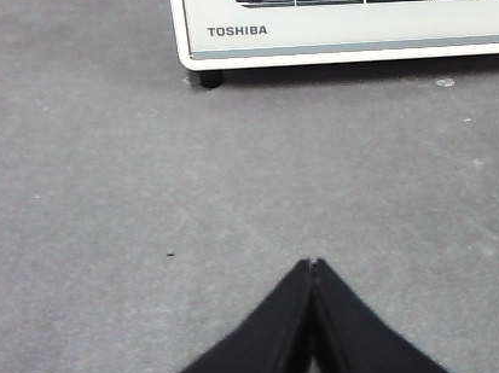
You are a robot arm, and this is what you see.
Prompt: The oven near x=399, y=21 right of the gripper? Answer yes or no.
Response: yes

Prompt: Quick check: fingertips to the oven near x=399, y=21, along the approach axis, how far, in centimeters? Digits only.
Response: 31.1

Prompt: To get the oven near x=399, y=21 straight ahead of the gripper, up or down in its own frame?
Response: up

